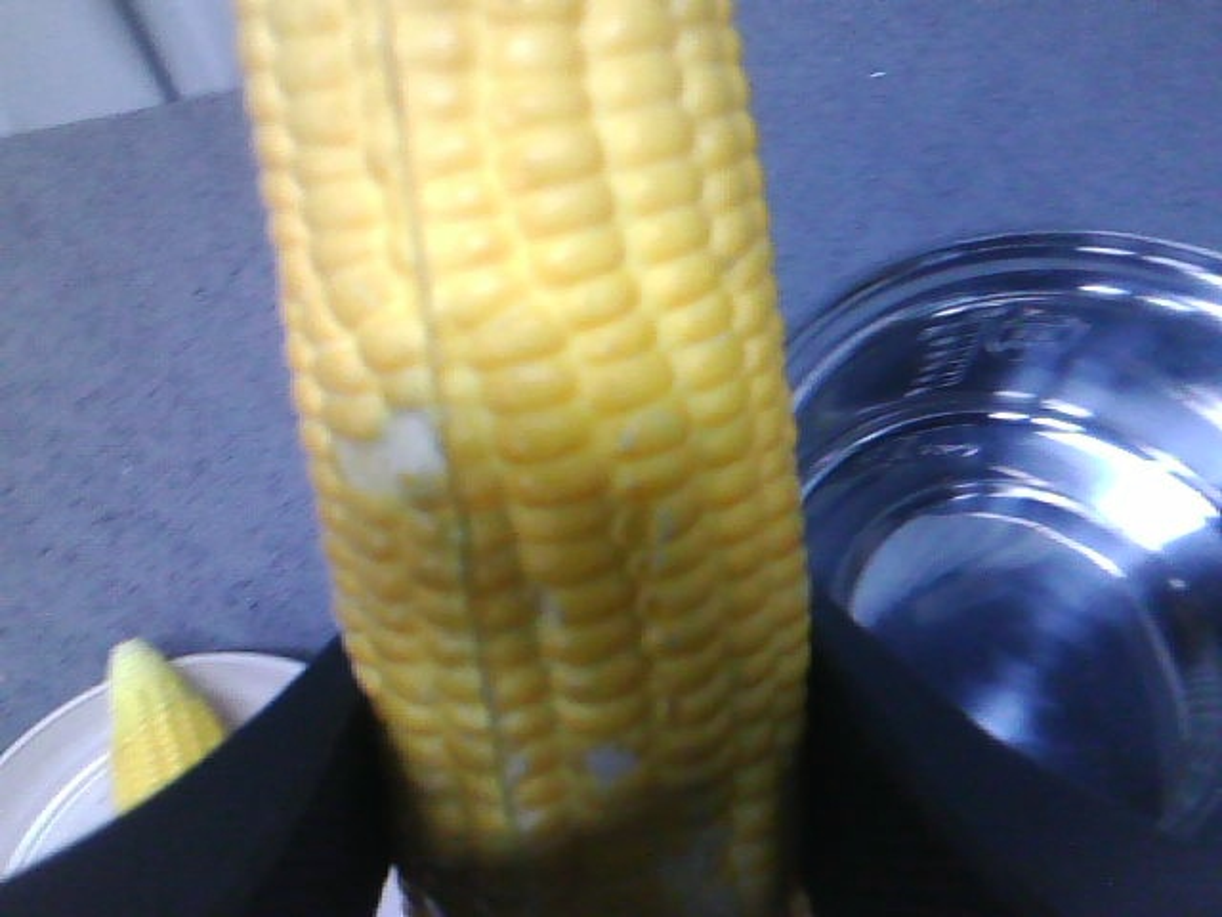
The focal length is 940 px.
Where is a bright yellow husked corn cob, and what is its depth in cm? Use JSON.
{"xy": [516, 195], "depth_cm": 7.4}
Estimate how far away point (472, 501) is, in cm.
8.0
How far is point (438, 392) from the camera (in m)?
0.077
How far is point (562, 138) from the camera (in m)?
0.074
